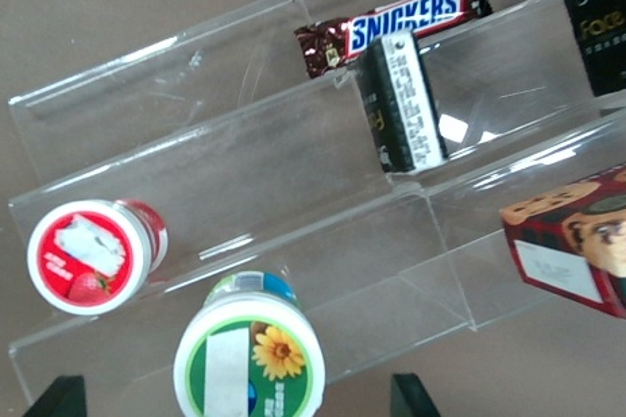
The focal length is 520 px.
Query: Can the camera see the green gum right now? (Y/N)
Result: Y
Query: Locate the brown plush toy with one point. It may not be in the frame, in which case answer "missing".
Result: missing
